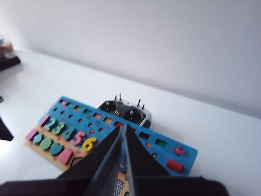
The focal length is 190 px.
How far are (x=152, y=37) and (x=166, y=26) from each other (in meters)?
0.067

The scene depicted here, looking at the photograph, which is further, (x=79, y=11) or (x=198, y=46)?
(x=79, y=11)

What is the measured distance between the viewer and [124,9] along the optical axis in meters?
0.654

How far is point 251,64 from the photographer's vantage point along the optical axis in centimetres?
52.1

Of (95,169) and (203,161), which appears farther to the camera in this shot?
(203,161)

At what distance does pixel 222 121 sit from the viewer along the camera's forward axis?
1.897 feet

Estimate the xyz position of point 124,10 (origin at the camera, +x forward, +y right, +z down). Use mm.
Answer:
(659, -22, -293)

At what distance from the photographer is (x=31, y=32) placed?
107.5 cm

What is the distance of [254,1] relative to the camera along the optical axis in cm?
44.4

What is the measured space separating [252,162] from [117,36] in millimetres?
581

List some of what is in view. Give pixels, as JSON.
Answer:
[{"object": "board", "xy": [167, 148]}, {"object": "radio controller", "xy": [126, 114]}]

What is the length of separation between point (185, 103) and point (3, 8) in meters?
1.131

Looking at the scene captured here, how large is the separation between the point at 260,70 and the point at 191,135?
251mm

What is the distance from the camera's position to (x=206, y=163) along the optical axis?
18.27 inches

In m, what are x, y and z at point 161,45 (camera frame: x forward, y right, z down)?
(0.654, 0.103, -0.175)

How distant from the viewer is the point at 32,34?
107.8cm

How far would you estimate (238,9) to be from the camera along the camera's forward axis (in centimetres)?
47.1

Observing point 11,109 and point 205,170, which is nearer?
point 205,170
